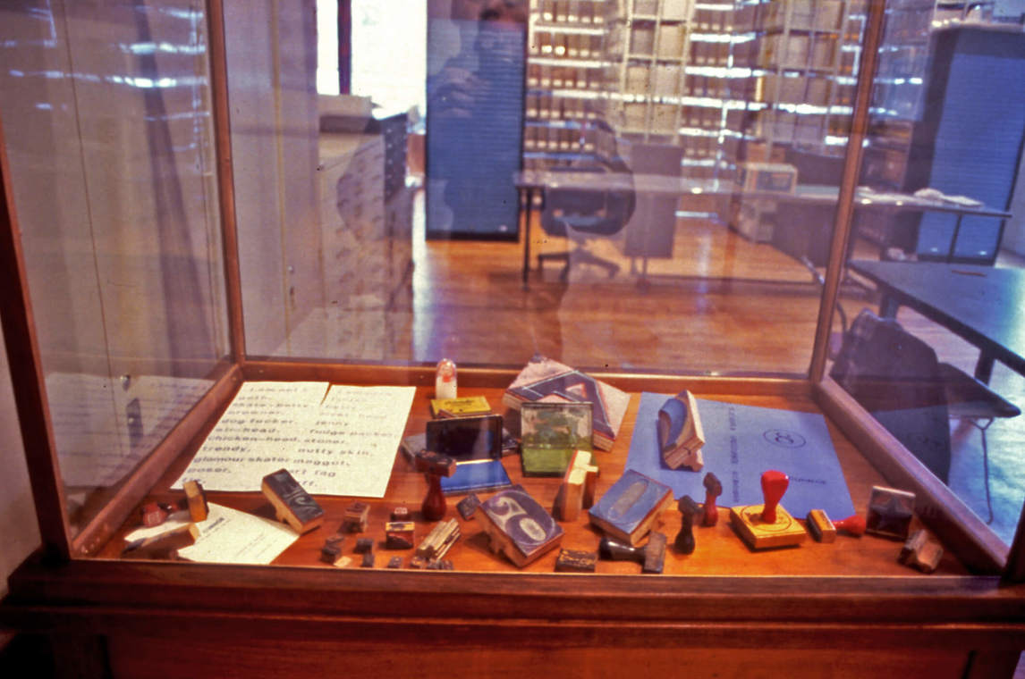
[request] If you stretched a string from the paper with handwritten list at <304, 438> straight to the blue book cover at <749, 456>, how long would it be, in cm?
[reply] 46.5 centimetres or so.
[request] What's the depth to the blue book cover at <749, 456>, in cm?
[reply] 94.9 centimetres, roughly.
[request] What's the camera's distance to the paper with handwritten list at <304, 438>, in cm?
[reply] Close to 95.4 centimetres.
